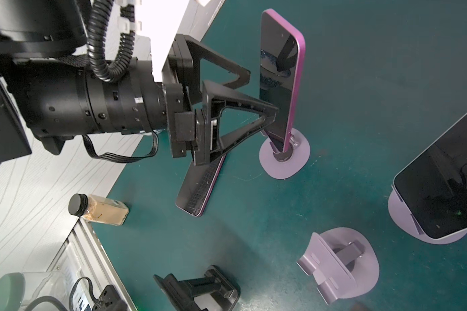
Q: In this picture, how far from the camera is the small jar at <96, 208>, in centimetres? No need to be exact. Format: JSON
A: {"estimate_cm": 47}
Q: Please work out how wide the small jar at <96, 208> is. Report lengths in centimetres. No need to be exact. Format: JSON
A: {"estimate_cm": 5}
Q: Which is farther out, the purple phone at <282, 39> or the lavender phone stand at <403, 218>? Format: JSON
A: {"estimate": "lavender phone stand"}
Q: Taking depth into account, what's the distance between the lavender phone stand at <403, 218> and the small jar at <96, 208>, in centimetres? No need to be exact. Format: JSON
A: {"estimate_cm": 53}
